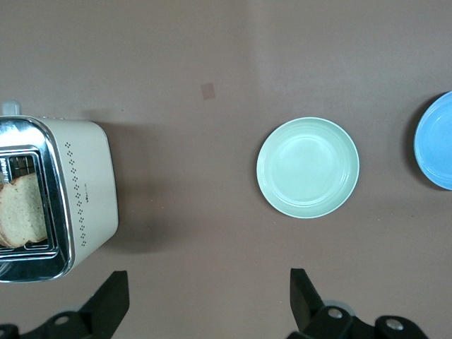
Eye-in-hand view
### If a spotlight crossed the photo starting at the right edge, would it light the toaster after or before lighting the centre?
after

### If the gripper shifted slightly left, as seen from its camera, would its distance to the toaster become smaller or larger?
smaller

